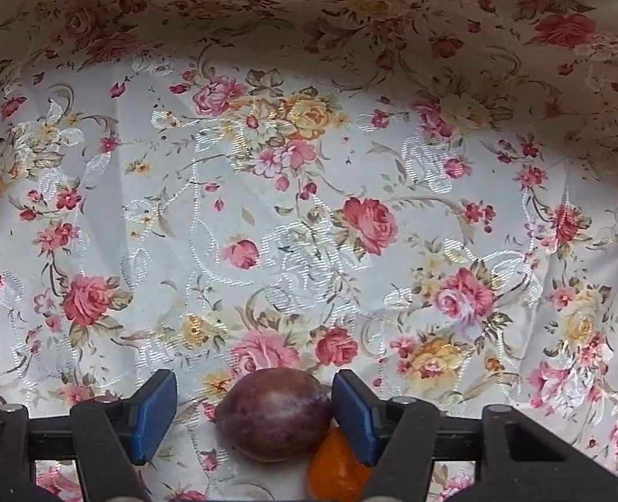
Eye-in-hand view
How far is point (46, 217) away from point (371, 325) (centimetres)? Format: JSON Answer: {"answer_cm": 15.4}
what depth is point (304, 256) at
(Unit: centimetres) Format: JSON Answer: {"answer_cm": 18.5}
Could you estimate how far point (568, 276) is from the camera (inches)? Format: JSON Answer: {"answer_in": 7.8}
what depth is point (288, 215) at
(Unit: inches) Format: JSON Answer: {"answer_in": 7.5}
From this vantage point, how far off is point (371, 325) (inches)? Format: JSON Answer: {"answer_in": 7.1}
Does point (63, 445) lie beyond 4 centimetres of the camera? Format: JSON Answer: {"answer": true}
